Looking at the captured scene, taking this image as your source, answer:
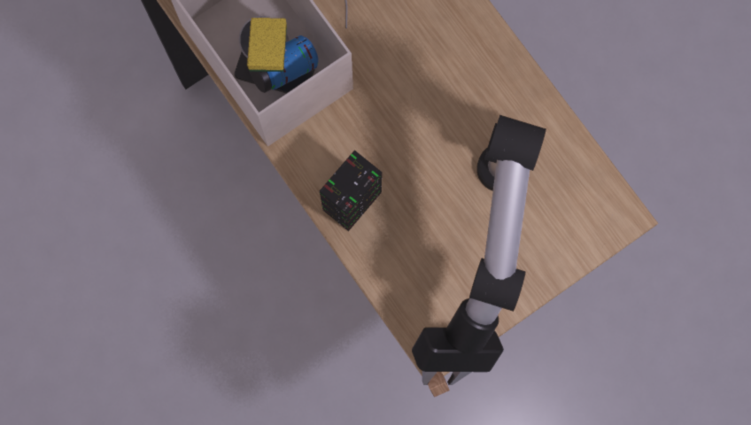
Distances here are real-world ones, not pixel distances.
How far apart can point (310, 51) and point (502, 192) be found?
21.42 inches

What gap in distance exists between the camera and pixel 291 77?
7.925 feet

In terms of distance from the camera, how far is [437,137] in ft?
8.30

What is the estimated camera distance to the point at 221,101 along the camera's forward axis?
11.430 feet

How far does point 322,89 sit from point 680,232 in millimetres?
1365

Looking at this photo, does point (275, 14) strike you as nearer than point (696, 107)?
Yes

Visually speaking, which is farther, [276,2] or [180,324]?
[180,324]

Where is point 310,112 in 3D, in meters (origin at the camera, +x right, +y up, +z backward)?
(-0.124, 0.190, -2.506)

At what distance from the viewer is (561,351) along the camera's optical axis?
3357 mm

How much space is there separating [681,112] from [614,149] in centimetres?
20.8

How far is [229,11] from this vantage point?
2.58 metres

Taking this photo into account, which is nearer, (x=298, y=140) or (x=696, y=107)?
(x=298, y=140)

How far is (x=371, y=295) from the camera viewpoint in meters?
2.47

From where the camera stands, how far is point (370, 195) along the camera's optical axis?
2.41m

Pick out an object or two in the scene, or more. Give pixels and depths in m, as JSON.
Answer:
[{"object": "box", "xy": [351, 190], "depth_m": 2.327}, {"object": "sponge", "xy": [267, 44], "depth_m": 2.374}]

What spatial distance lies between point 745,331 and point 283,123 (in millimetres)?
1520

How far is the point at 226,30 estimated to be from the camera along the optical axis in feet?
8.42

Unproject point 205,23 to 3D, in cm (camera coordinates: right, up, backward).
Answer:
(-33.2, 37.0, -257.0)
